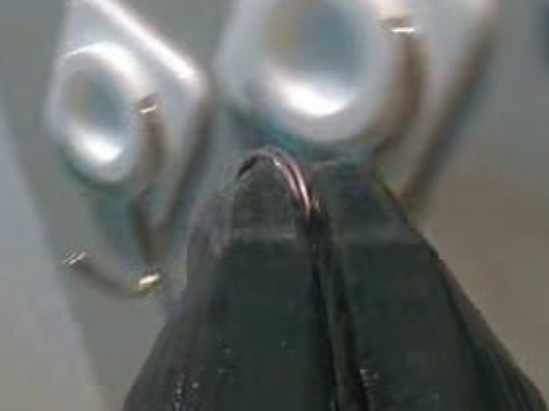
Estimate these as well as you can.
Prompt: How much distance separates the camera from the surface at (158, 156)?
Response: Roughly 16.9 centimetres.

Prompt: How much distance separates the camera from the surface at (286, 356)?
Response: Roughly 6.4 centimetres.

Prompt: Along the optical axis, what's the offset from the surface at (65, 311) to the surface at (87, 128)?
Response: Roughly -4.8 centimetres.

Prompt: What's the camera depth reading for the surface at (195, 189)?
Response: Roughly 16.4 centimetres.

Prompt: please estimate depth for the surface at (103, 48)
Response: Roughly 16.1 centimetres.

